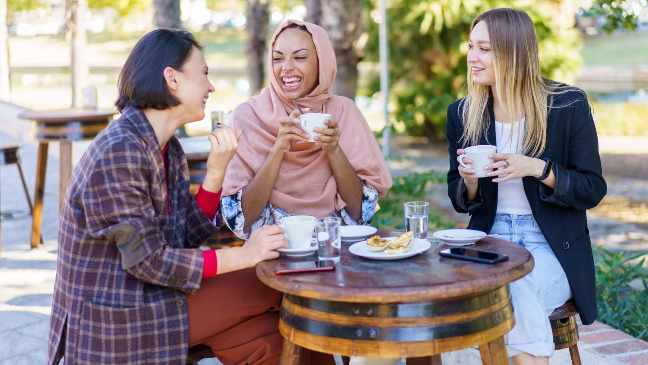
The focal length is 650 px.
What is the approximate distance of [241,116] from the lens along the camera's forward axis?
302 centimetres

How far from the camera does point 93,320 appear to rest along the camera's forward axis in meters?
2.09

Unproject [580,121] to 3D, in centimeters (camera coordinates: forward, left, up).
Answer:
(262, -104, 25)

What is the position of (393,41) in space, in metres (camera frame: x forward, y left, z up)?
(11.70, -1.25, 2.54)

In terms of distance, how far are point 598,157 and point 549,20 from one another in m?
8.86

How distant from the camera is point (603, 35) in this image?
3600cm

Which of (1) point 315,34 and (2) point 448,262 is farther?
(1) point 315,34

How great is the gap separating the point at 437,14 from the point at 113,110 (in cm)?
652

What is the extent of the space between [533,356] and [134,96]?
5.42ft

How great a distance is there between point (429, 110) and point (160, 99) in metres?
9.54

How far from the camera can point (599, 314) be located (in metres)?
3.63

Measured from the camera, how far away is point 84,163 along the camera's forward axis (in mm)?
2084

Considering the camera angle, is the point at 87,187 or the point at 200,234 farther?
the point at 200,234

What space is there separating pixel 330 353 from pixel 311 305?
173mm

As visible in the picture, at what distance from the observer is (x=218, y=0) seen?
4709 centimetres

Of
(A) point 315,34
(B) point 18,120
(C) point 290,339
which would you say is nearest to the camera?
(C) point 290,339

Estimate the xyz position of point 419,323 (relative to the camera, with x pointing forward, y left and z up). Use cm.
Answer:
(178, -26, -39)

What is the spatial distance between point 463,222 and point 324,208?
14.1 feet

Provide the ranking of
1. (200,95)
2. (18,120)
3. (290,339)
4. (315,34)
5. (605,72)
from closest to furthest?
1. (290,339)
2. (200,95)
3. (315,34)
4. (18,120)
5. (605,72)

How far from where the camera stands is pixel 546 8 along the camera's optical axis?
36.1ft

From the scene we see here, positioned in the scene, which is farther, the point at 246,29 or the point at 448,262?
the point at 246,29

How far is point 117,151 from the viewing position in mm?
2047

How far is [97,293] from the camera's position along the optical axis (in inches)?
82.7
